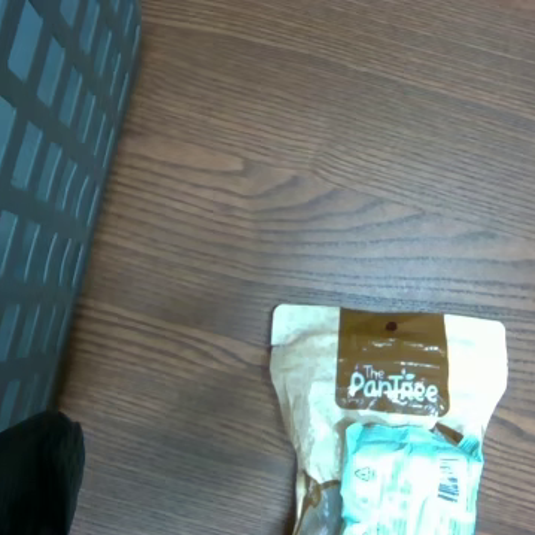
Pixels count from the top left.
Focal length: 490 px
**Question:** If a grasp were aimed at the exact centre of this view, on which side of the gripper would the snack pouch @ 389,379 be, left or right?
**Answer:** right

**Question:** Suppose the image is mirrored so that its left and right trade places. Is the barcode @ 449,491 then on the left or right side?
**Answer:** left

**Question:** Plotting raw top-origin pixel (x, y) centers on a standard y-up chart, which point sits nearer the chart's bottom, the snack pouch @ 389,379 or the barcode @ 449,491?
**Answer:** the snack pouch

